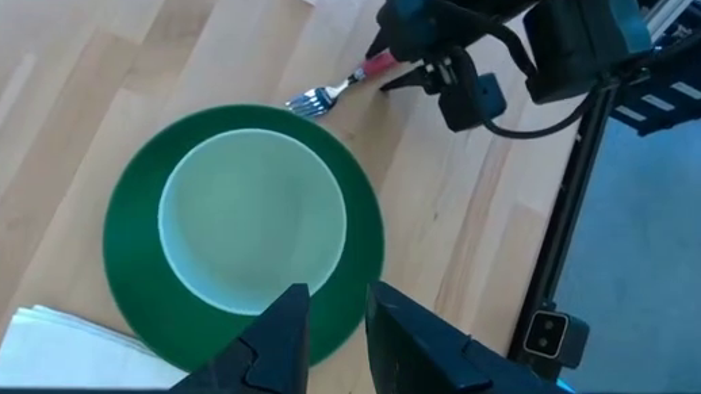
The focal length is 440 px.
[request] What horizontal-and-vertical displacement aligns the gripper with the dark green plate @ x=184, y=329?
[reply] Left 103 mm, down 164 mm.
[request] how far do the fingers have to go forward to get to the dark green plate
[reply] Around 242 mm.
